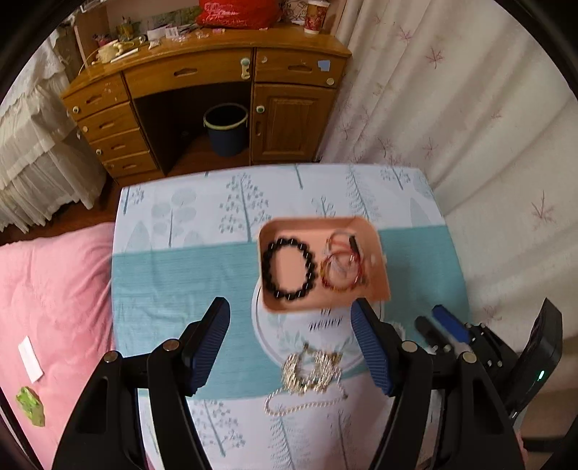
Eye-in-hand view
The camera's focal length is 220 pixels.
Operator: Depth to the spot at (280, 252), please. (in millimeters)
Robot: About 333 mm
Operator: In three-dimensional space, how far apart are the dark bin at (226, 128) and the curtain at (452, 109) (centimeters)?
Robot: About 96.9 cm
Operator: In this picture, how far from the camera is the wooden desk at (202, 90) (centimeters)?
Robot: About 95.1 cm
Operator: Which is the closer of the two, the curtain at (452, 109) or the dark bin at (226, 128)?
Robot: The curtain
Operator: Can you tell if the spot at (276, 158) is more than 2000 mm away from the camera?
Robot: No
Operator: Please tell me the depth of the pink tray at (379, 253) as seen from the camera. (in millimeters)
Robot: About 306 mm
